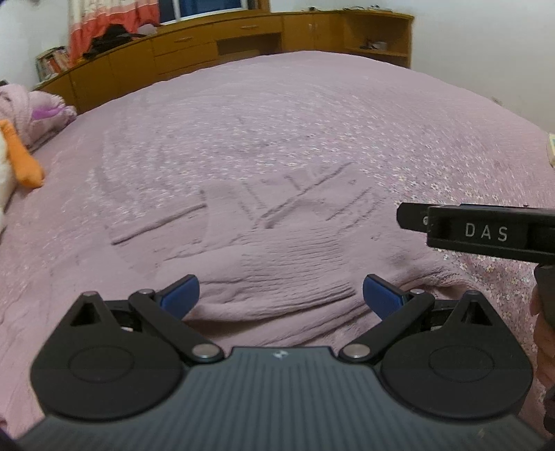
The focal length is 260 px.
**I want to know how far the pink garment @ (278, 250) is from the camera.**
~20.7 cm

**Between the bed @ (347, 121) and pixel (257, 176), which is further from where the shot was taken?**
the bed @ (347, 121)

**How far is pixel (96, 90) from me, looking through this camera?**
~154.3 cm

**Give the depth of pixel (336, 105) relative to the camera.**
~50.6 cm

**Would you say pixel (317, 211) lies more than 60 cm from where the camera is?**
no

